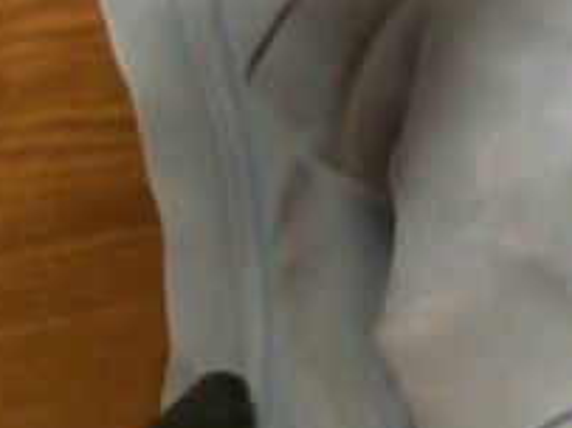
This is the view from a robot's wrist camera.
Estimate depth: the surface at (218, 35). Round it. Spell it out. Seven inches
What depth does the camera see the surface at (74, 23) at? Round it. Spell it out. Eight inches
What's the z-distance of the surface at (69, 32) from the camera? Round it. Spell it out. Eight inches
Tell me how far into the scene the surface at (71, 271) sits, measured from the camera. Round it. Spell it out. Eight inches
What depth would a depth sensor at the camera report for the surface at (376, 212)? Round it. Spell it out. Eight inches
